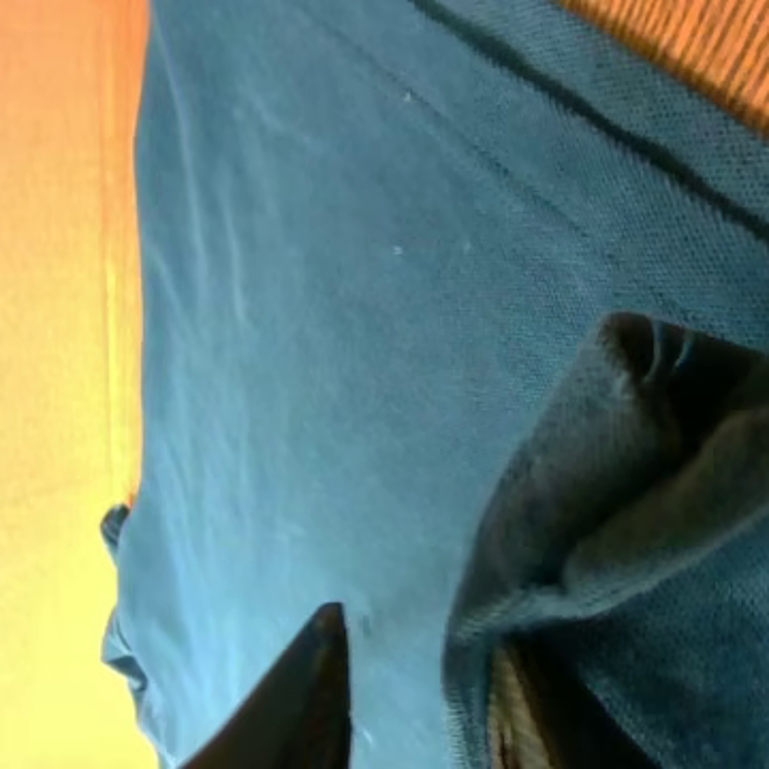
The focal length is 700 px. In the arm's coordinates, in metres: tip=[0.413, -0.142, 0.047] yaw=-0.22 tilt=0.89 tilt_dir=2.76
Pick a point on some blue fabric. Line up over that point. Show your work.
Blue fabric: pixel (436, 182)
Where the gripper would land: (669, 513)
Offset right in the picture ≈ -0.067 m
Offset up in the picture ≈ 0.058 m
Picture right, in the arm's axes = (cos(yaw), sin(yaw)) = (cos(-0.22), sin(-0.22)) = (0.976, -0.218)
Picture up, in the arm's axes = (-sin(yaw), cos(yaw)) = (0.218, 0.976)
Move = offset right · picture right + offset up · picture up = -0.067 · (0.976, -0.218) + 0.058 · (0.218, 0.976) = (-0.053, 0.071) m
Goal = tip + move = (0.413, -0.142) + (-0.053, 0.071) = (0.360, -0.071) m
Length of the move = √((-0.053)² + 0.071²) = 0.089 m
Lined up to begin with (within 0.02 m)? 0.089 ≥ 0.02, so no
